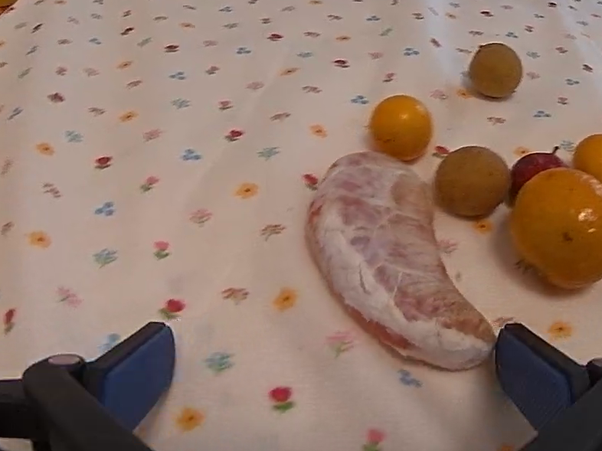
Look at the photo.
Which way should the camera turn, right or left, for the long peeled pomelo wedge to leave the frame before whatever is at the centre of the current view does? left
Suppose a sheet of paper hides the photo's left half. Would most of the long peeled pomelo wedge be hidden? no
